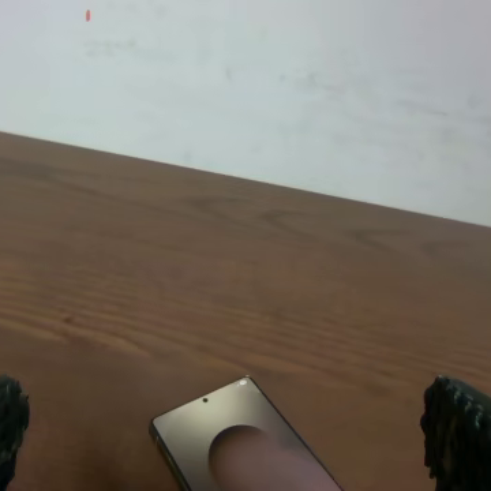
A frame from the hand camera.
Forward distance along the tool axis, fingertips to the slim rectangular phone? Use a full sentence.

Depth-wise, along the approach, the slim rectangular phone lies in front of the fingers by 109mm.

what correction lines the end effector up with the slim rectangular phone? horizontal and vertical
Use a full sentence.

Pointing the fingers straight at the slim rectangular phone calls for a shift of 3mm right and 147mm down.

